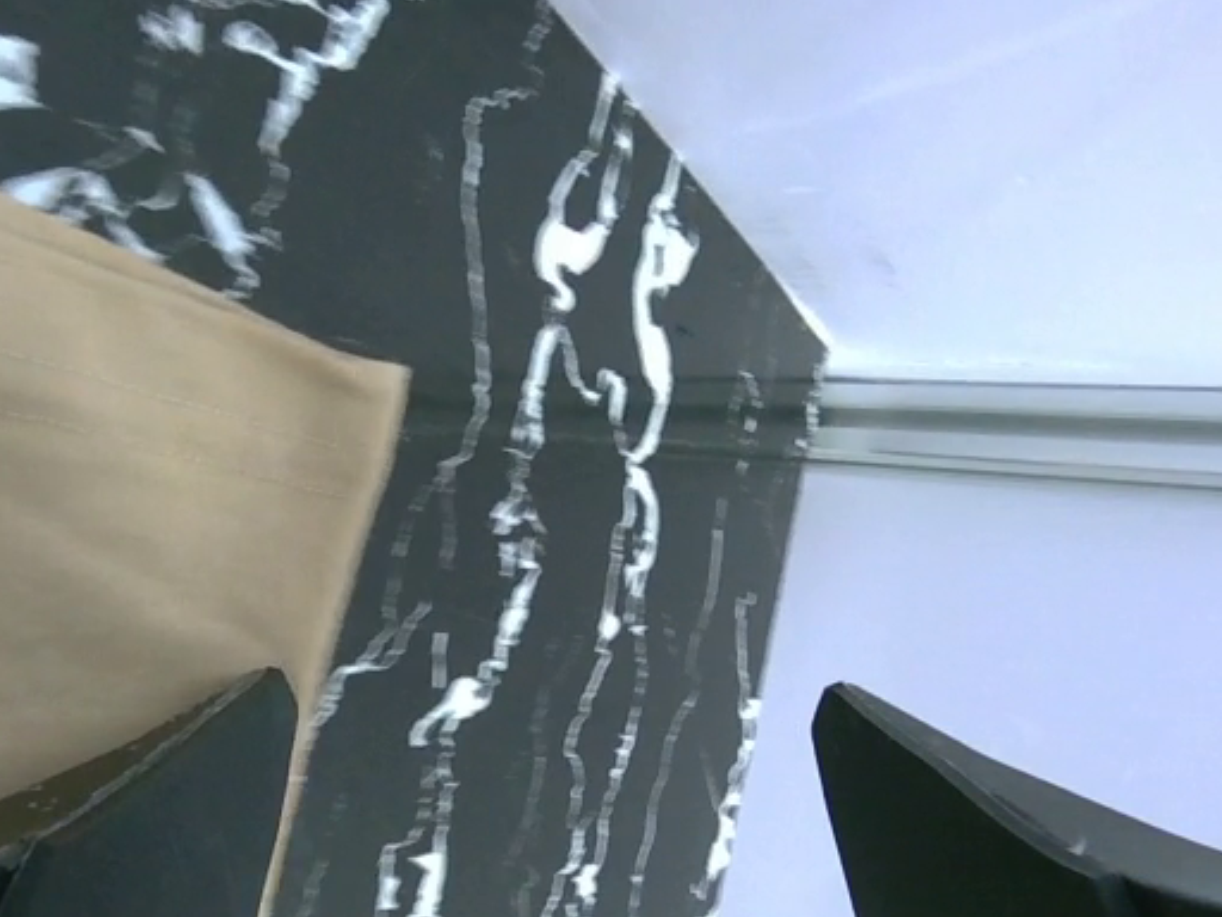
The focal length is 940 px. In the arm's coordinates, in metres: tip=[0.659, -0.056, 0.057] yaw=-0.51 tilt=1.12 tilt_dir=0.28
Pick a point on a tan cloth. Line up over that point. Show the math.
Tan cloth: at (82, 490)
Spot straight below the gripper: (365, 664)
Offset right in the picture ≈ -0.050 m
Offset up in the picture ≈ 0.036 m
Picture right, in the arm's axes = (cos(yaw), sin(yaw)) = (cos(-0.51), sin(-0.51)) = (0.873, -0.488)
Picture up, in the arm's axes = (-sin(yaw), cos(yaw)) = (0.488, 0.873)
Move = offset right × picture right + offset up × picture up = -0.050 × (0.873, -0.488) + 0.036 × (0.488, 0.873) = (-0.026, 0.056) m
New position = tip + move = (0.659, -0.056) + (-0.026, 0.056) = (0.633, 0.000) m
Distance to move = √((-0.026)² + 0.056²) = 0.062 m
Lined up already (within 0.02 m)? 0.062 ≥ 0.02, so no
